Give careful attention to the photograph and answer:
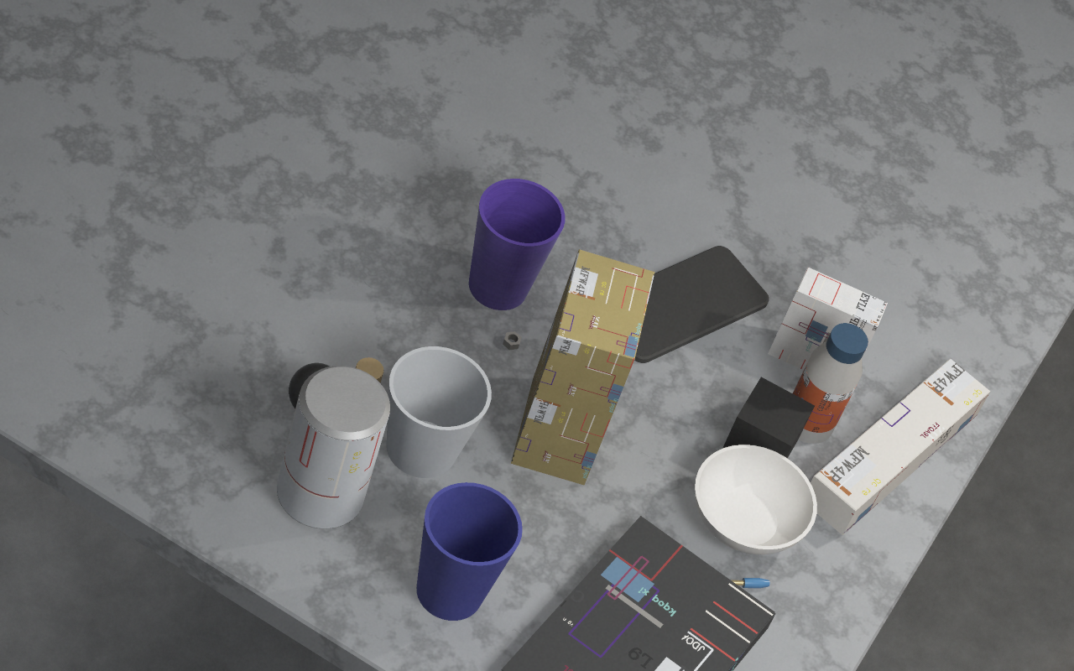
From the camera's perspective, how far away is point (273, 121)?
228.6 centimetres

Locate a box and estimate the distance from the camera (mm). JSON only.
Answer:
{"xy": [897, 445], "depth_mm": 2170}

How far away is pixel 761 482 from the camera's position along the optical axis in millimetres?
2150

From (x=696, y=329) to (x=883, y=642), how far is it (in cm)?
91.1

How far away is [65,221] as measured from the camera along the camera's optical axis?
2174 millimetres

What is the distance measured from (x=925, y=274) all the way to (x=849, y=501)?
29.3 centimetres

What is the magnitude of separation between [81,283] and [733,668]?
23.00 inches

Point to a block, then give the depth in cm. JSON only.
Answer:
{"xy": [770, 419], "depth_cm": 214.2}

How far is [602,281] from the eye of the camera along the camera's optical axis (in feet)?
6.687

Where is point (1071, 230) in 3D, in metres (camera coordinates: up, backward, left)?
(0.092, -2.409, -0.467)

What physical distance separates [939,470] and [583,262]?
0.369 m

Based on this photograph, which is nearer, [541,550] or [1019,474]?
[541,550]

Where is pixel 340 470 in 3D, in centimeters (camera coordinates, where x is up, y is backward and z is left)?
(-9.7, -198.4, 14.2)

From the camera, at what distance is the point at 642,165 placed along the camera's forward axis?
234.6 cm

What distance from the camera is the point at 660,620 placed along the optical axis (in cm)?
203.5

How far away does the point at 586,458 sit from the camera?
82.58 inches

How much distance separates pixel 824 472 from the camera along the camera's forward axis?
2137 millimetres

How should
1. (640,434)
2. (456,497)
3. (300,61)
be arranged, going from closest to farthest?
(456,497)
(640,434)
(300,61)

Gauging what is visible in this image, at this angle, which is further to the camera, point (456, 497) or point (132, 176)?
point (132, 176)
